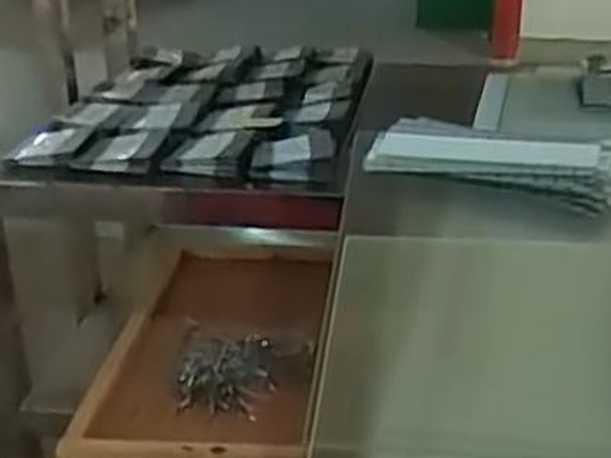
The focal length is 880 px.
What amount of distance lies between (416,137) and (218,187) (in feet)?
1.11

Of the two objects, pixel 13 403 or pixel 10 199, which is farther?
pixel 13 403

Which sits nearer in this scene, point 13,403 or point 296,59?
point 13,403

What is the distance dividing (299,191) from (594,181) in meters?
0.38

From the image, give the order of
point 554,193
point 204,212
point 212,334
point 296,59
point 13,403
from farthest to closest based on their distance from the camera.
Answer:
point 296,59 → point 212,334 → point 13,403 → point 204,212 → point 554,193

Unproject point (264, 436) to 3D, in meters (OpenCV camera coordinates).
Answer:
(-0.041, 0.208, 0.883)

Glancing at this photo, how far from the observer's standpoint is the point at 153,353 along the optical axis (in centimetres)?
106.6

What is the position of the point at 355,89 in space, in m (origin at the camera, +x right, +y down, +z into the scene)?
(0.058, -0.164, 1.041)

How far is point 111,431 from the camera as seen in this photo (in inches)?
36.61

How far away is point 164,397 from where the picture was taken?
98.2 centimetres

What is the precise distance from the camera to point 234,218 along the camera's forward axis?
2.832 feet

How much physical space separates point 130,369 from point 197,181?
0.959 feet

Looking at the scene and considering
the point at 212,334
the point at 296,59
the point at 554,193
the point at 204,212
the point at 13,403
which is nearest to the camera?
the point at 554,193

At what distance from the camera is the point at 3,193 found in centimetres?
88.0

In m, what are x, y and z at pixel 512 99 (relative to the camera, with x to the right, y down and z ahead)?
(0.205, -0.128, 0.873)

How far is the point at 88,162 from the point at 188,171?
102 mm

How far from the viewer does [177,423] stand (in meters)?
0.95

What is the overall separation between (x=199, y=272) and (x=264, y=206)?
1.577 ft

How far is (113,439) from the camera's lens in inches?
35.66

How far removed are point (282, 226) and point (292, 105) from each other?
0.658 feet

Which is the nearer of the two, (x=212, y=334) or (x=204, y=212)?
(x=204, y=212)

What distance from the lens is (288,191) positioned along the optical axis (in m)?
0.83

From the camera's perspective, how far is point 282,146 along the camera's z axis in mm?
871
